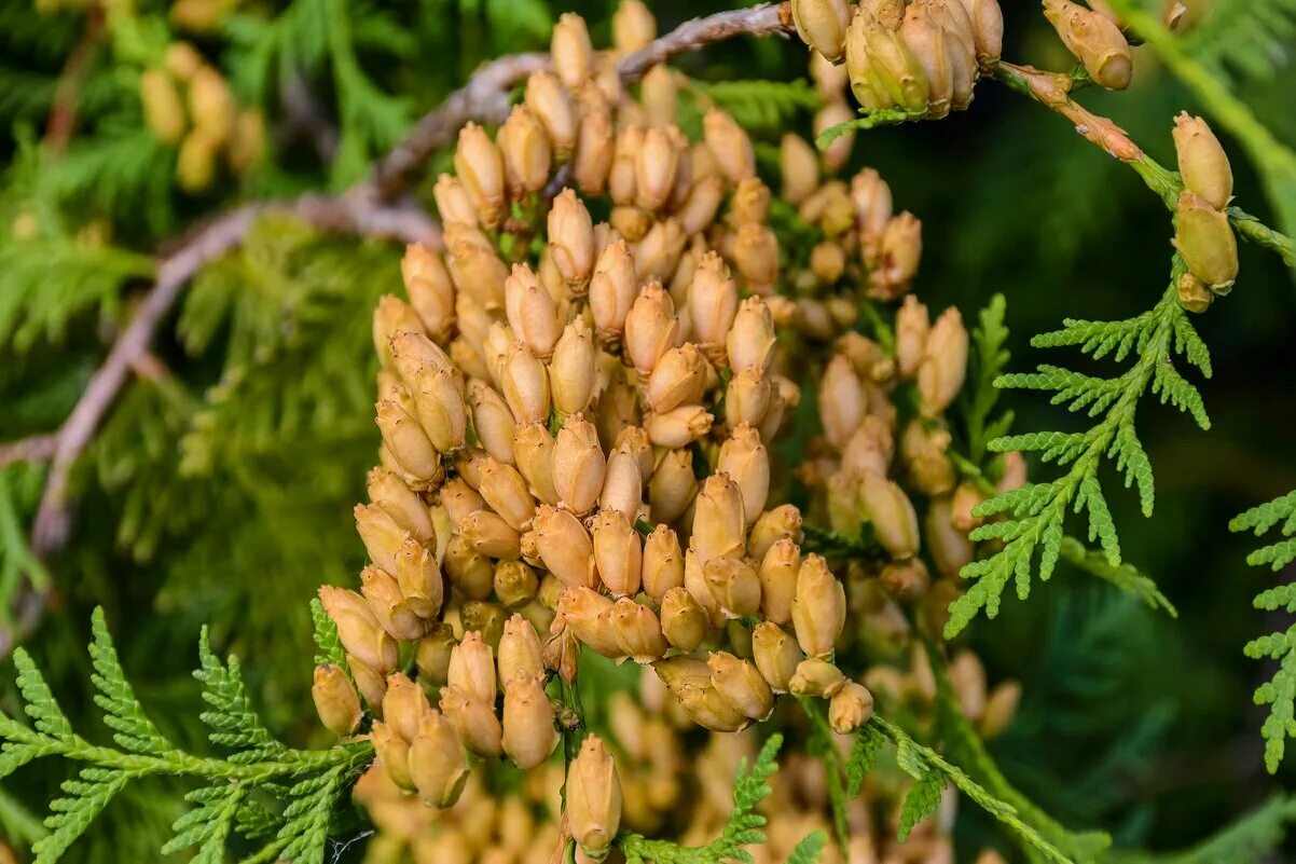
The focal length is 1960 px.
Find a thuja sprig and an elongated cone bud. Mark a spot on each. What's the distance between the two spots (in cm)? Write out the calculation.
Thuja sprig: at (1083, 448), depth ≈ 19.6 cm
Elongated cone bud: at (594, 797), depth ≈ 18.1 cm
Difference in the image plane ≈ 5.8 cm
Depth difference = 19.6 - 18.1 = 1.5 cm
Distance = sqrt(difference in the image plane^2 + depth difference^2) = sqrt(5.8^2 + 1.5^2) = 6.0 cm
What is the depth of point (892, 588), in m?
0.210
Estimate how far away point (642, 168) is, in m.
0.211
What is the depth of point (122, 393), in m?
0.278
